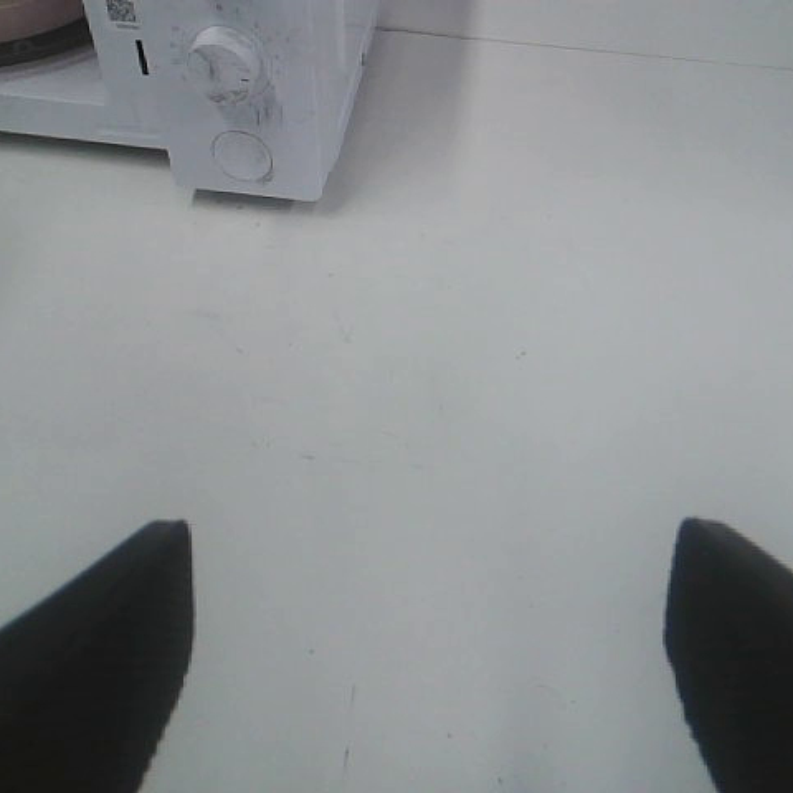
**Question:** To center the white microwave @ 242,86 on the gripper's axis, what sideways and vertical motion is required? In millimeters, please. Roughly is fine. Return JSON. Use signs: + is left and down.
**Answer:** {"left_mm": 94, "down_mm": -53}

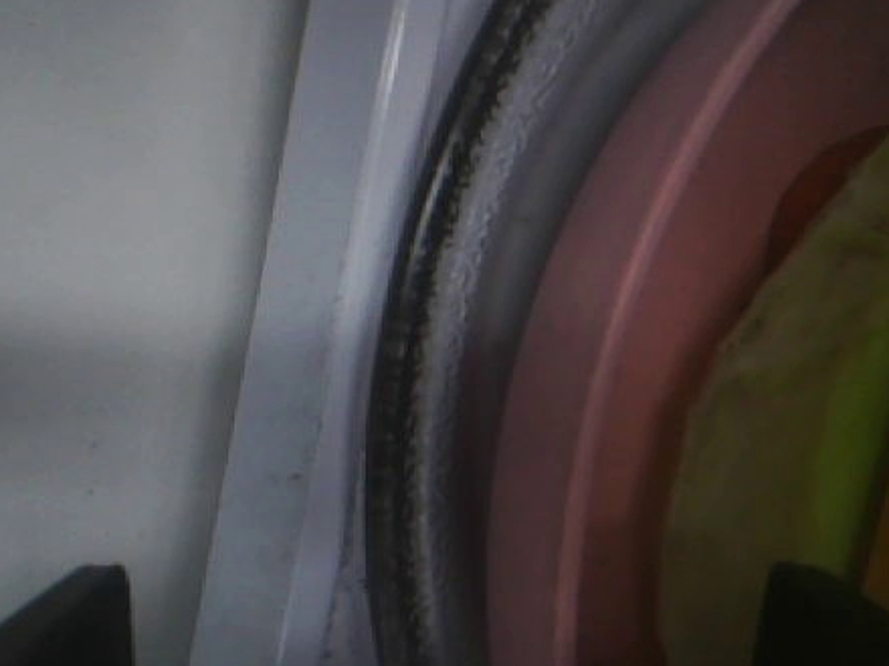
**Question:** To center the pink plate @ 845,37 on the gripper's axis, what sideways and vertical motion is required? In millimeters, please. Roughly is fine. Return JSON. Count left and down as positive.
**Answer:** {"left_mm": -66, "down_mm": -65}

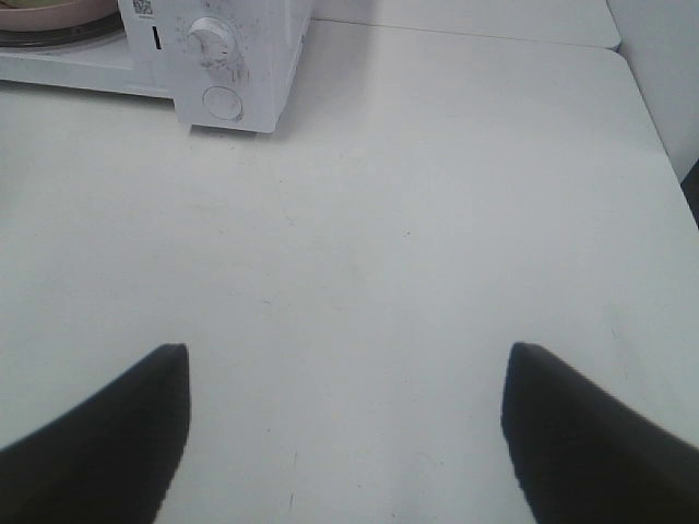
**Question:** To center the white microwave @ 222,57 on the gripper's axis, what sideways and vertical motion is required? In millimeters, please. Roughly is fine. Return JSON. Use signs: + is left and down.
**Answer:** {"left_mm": 94, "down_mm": -53}

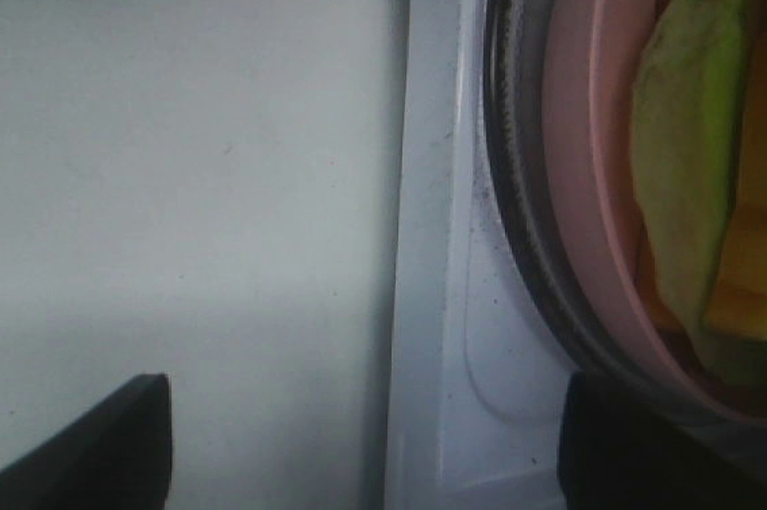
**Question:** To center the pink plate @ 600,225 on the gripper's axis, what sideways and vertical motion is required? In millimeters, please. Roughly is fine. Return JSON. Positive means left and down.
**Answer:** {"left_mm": -63, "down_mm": -13}

